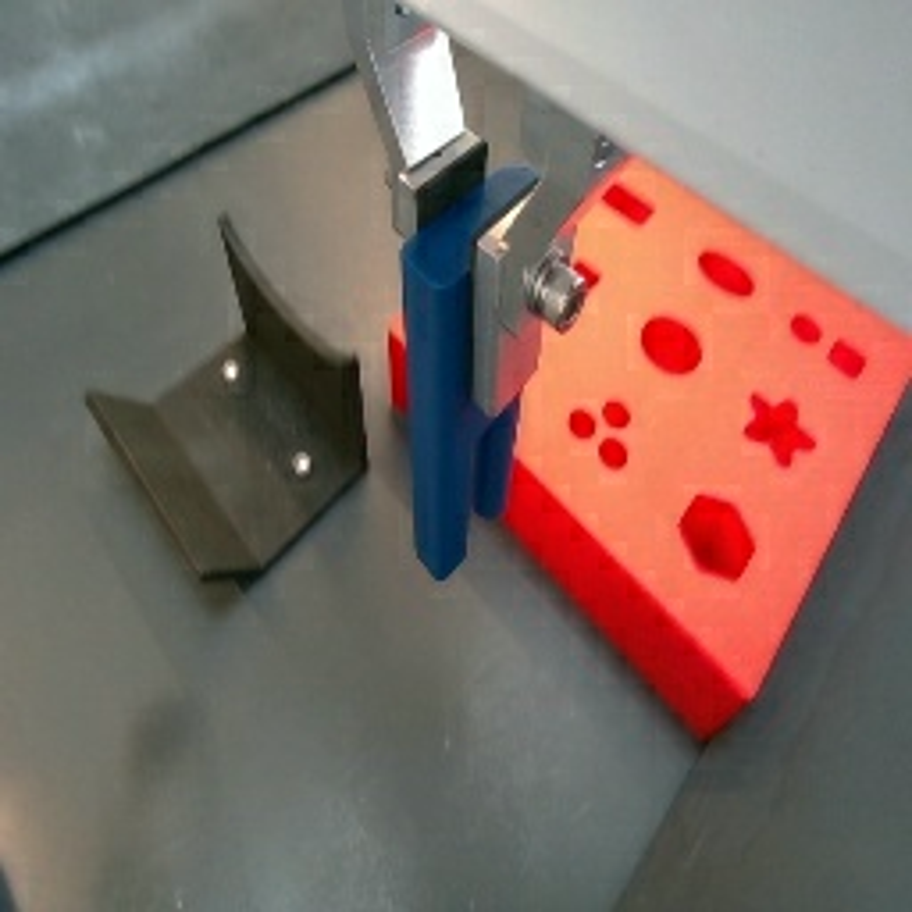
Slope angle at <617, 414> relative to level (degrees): 1°
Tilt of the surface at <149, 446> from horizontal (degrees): 51°
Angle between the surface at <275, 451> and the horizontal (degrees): 2°
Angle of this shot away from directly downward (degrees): 36°
